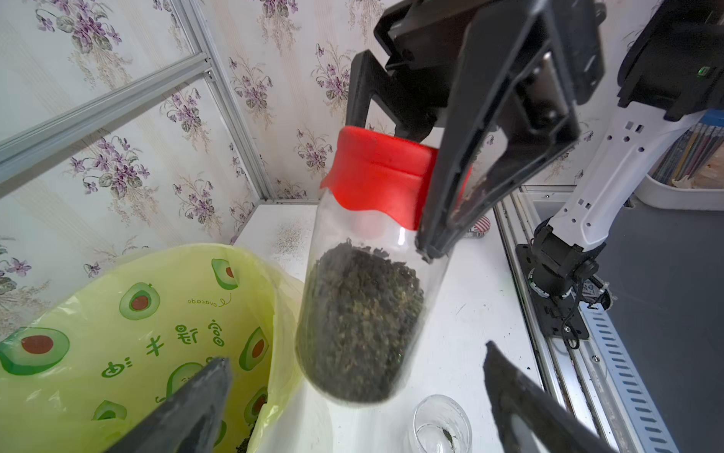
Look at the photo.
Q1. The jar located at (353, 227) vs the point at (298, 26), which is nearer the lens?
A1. It's the jar located at (353, 227).

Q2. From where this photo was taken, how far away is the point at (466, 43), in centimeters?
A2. Looks like 8.8 centimeters.

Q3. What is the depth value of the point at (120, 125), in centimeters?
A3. The camera is 47.8 centimeters from the point at (120, 125).

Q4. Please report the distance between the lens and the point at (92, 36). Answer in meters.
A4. About 0.431 meters from the camera.

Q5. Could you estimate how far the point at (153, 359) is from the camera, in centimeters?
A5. Maybe 30.4 centimeters.

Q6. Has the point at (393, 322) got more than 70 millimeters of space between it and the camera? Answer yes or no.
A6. Yes

